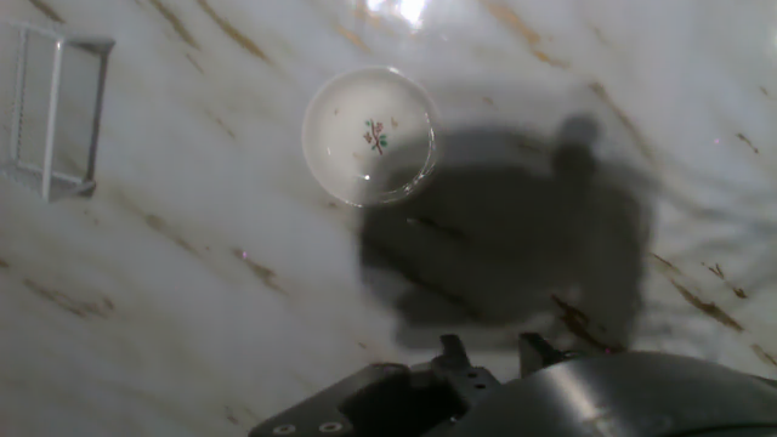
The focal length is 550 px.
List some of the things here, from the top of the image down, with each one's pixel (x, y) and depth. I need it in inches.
white wire rack: [52, 79]; 13.4 in
white bowl: [368, 134]; 15.9 in

